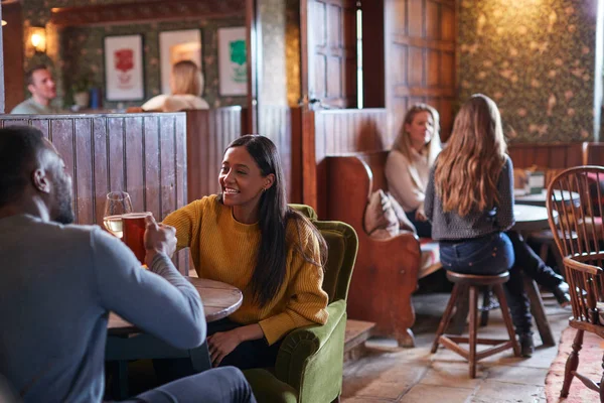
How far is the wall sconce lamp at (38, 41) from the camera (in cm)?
895.3
